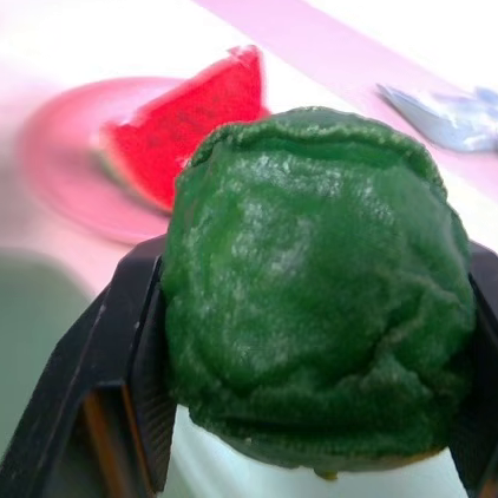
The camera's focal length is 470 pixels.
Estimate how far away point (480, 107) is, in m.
0.515
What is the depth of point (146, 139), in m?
0.299
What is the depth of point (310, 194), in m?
0.063
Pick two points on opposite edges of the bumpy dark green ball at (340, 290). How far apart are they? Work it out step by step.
Physical size ≈ 4.4 cm
Endpoints: (165, 303), (469, 282)
Apparent size = √((469 - 165)² + (303 - 282)²) = 305 px
